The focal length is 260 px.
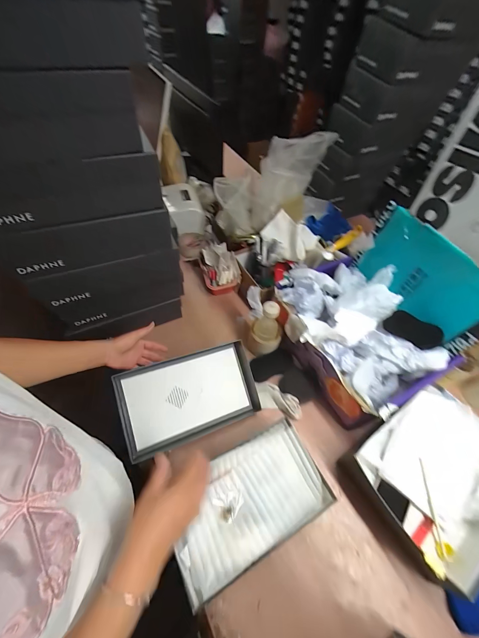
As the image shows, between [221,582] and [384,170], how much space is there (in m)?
1.340

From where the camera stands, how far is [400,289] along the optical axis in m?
0.682

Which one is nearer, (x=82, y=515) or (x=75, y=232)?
(x=82, y=515)

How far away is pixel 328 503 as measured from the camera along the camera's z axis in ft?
1.608

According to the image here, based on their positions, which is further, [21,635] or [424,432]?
[424,432]

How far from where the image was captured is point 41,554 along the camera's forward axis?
0.213 m

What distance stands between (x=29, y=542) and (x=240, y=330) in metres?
0.668

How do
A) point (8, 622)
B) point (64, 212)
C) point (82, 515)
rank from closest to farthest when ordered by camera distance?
1. point (8, 622)
2. point (82, 515)
3. point (64, 212)

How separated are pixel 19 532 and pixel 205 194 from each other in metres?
1.081

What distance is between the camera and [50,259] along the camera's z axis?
46.2cm

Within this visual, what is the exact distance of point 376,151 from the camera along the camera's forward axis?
2.960 ft

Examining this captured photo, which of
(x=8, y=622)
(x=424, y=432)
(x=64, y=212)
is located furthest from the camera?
(x=424, y=432)

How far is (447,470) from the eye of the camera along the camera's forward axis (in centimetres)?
54.8

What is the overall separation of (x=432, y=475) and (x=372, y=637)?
0.303m

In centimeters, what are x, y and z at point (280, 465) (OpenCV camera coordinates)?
(8.1, 29.2, 51.2)

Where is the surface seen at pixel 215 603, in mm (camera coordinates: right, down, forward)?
(-42, 505, 457)

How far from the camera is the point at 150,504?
35.0 cm

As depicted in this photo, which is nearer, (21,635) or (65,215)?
(21,635)

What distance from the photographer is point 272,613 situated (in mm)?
466

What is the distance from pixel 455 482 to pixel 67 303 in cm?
90.0

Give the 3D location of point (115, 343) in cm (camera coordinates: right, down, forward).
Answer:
(-26.1, 5.1, 54.1)

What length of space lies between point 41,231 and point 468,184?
782 millimetres

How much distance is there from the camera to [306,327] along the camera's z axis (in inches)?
25.20
